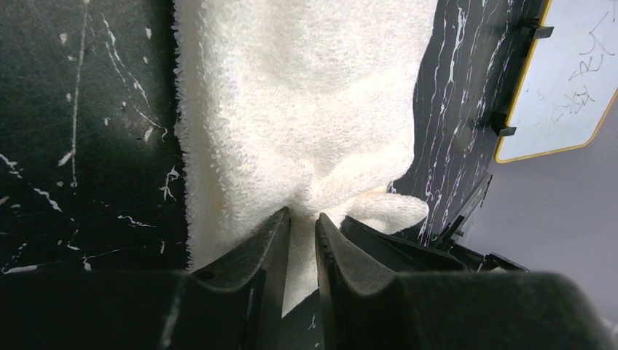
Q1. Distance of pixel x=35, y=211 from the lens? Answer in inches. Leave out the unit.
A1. 3.1

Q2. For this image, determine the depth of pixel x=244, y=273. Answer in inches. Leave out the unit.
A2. 3.0

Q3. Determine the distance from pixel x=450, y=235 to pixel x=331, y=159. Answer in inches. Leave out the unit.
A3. 19.4

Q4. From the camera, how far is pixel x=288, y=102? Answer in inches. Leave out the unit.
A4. 4.6

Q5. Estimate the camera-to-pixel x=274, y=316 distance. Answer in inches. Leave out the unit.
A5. 3.6

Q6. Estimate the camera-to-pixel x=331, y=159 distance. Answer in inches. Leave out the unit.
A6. 5.7

